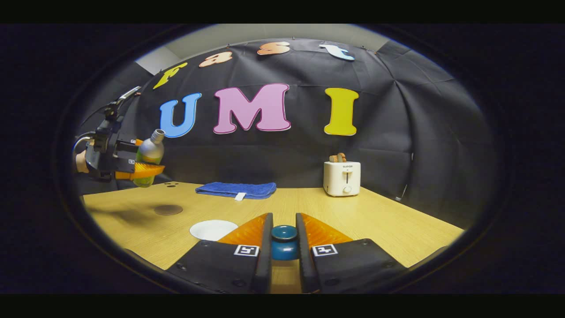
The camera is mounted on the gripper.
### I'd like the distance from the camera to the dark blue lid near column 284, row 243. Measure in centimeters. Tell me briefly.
Maybe 9.6 centimeters.

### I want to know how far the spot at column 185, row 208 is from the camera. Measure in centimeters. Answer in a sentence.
It's about 32.3 centimeters away.

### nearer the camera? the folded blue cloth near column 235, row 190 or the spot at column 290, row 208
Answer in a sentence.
The spot at column 290, row 208 is the nearer one.

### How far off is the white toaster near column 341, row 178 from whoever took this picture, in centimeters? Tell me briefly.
46.8 centimeters or so.

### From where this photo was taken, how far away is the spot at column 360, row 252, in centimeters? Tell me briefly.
Somewhere near 5.1 centimeters.

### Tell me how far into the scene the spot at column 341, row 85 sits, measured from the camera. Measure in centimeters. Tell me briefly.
Around 49.1 centimeters.

